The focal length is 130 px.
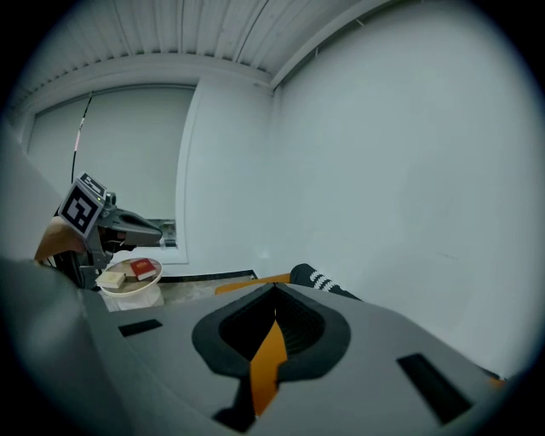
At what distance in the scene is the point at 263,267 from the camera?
1.49 m

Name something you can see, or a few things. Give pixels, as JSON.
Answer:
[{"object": "round table", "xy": [128, 294]}, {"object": "red book", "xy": [141, 270]}]

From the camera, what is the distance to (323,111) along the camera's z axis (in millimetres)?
789

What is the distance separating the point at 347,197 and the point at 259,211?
107.1 centimetres

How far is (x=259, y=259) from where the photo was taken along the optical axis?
5.022 ft

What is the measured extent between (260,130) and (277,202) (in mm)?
945

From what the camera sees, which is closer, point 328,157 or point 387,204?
point 387,204

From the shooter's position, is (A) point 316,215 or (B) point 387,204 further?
(A) point 316,215

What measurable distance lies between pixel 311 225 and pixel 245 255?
989 mm

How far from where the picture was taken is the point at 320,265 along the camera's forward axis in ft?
2.70

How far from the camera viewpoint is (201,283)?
131.8cm

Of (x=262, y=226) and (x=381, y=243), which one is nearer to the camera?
(x=381, y=243)

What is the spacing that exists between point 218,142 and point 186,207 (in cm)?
78.6

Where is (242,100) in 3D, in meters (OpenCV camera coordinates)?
(-0.421, -1.472, 1.236)

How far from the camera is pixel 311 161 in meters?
0.92

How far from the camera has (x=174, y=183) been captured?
1218mm

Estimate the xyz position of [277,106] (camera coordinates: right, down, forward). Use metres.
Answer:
(0.014, -1.465, 1.346)

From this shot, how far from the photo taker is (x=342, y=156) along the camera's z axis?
2.265 feet
